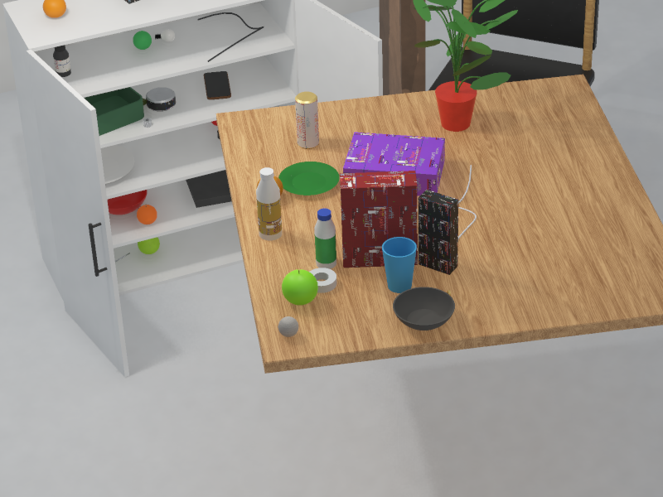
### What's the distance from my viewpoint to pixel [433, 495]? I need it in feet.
15.2 ft

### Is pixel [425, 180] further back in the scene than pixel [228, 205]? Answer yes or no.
no

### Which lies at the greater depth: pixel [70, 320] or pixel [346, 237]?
pixel [70, 320]

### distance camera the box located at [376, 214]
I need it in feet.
12.7 ft

